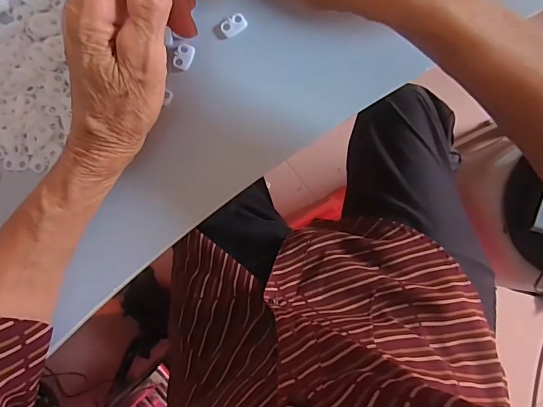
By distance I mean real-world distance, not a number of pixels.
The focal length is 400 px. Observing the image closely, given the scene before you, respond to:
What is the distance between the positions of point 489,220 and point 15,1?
2.209ft

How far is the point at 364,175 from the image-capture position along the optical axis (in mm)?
514

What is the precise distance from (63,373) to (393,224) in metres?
0.959

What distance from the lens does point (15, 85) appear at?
27.0cm

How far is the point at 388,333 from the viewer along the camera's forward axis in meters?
0.384

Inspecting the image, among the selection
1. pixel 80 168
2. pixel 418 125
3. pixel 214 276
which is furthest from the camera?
pixel 418 125

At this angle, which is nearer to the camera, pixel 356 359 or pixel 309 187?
pixel 356 359

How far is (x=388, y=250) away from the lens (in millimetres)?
447

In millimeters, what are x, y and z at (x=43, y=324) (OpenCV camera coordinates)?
(-152, 79, 259)

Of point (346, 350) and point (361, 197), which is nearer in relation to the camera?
point (346, 350)

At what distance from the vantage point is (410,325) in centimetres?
40.9

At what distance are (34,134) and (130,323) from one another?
0.817 metres

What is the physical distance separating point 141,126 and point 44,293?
0.422 feet

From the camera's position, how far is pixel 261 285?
0.435m

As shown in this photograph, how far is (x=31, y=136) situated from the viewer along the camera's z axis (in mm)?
271

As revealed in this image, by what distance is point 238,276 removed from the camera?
45.1 cm

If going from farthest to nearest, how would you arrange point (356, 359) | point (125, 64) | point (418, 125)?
point (418, 125)
point (356, 359)
point (125, 64)

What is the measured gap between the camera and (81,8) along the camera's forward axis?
0.630 ft

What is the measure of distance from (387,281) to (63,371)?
3.063 ft

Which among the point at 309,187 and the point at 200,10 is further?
the point at 309,187

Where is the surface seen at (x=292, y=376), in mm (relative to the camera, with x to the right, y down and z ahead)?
(14, 125, 295)

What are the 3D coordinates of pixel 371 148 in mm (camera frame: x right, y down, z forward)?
(129, -73, 519)

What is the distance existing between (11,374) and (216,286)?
230 mm
